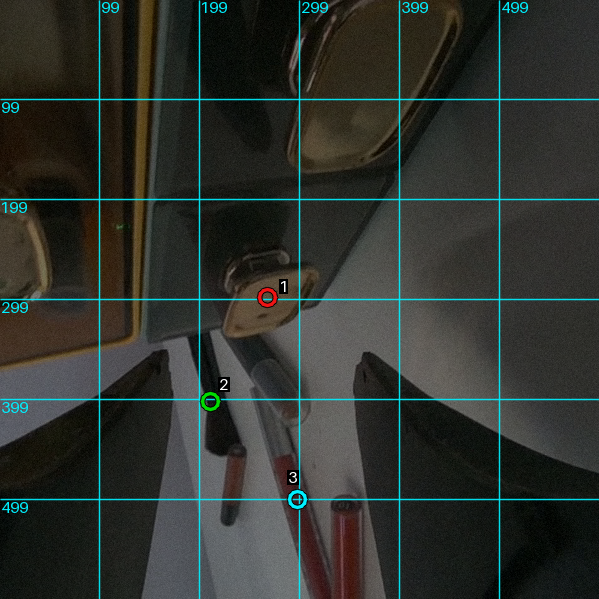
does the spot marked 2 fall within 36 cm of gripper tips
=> yes
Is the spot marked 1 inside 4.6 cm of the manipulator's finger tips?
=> yes
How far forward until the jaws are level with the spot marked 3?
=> 1.2 cm
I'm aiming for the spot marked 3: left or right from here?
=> right
